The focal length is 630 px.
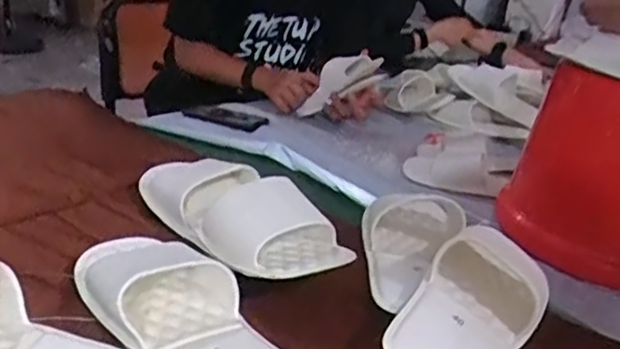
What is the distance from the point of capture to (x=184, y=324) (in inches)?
18.51

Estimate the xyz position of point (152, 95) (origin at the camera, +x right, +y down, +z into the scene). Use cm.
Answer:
(-42.3, -21.3, 169.4)

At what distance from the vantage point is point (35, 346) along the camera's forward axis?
42.1 cm

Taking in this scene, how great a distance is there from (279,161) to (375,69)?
0.356 metres

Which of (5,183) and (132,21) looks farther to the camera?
(132,21)

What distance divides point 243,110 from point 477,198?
0.524 m

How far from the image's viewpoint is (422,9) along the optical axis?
214.3 centimetres

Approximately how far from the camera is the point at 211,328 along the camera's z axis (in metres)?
0.467

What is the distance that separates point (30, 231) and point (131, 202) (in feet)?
0.333

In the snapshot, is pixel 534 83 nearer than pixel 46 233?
No

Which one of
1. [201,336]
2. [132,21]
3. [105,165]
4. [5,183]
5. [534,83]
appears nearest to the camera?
[201,336]

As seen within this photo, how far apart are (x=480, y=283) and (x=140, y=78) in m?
1.471

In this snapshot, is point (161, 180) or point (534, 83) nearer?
point (161, 180)

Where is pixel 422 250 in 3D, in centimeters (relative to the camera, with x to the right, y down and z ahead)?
(11.0, 7.4, 61.4)

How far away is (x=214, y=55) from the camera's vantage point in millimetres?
1529

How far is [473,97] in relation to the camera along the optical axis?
55.45 inches

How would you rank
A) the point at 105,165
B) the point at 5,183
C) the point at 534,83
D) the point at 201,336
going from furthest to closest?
the point at 534,83 > the point at 105,165 > the point at 5,183 > the point at 201,336

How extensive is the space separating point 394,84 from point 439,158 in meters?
0.505

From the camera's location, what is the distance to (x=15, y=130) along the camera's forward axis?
0.782 meters

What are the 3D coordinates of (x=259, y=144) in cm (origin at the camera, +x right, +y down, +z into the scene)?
(-8.6, -5.0, 106.3)

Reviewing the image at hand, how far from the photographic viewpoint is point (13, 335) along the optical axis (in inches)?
17.08

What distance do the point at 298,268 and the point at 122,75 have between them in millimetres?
1486

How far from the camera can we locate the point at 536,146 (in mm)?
1016
